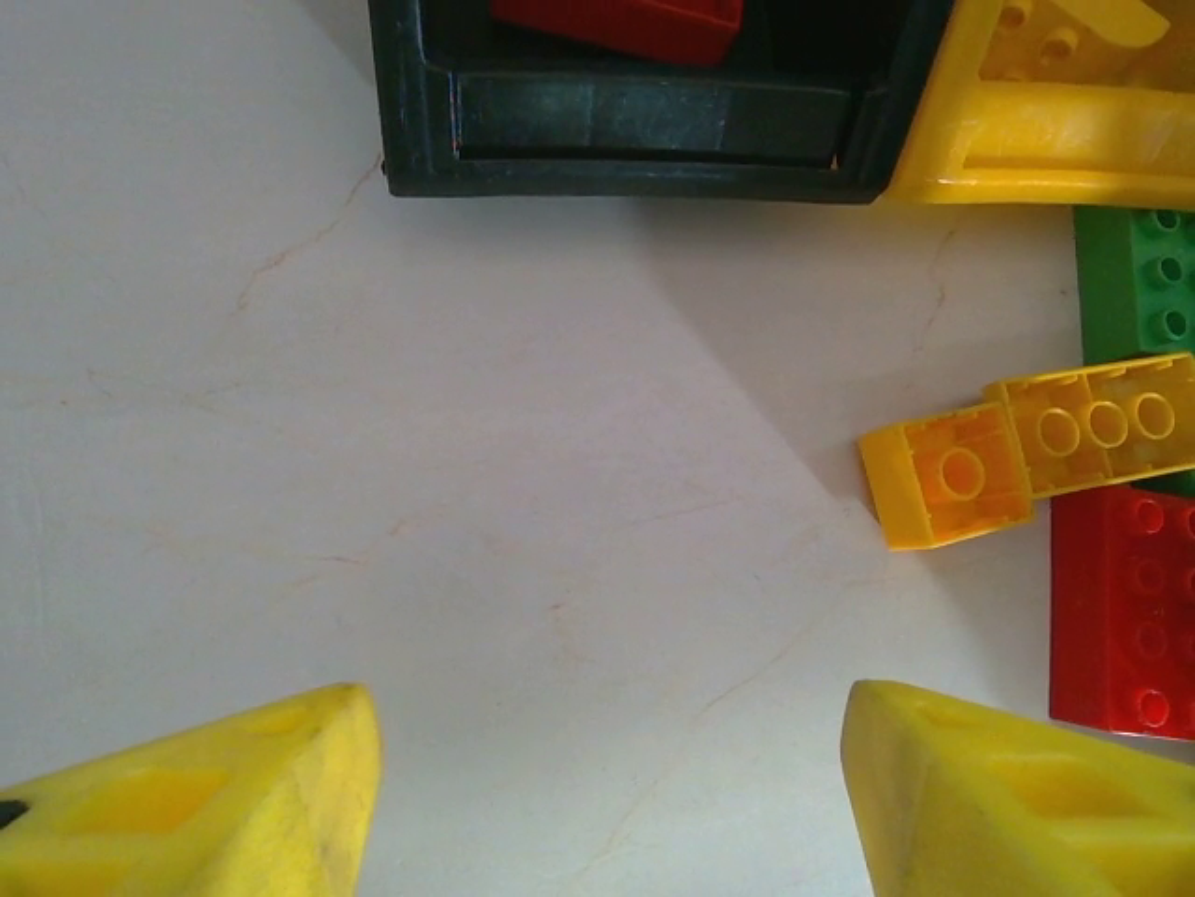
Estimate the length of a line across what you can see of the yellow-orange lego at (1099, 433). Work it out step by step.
True span ≈ 3.2 cm
Endpoints: (1088, 367), (1108, 484)
Apparent span = √((1108 - 1088)² + (484 - 367)²) = 119 px
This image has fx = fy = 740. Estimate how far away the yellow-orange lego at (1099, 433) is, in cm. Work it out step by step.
Depth = focal length · true span / apparent span = 740 · 3.2 / 119 = 19.9 cm
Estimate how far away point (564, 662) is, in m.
0.176
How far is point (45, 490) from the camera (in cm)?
15.9
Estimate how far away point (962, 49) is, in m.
0.159
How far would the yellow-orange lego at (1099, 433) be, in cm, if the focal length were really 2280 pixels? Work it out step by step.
Depth = focal length · true span / apparent span = 2280 · 3.2 / 119 = 61.3 cm
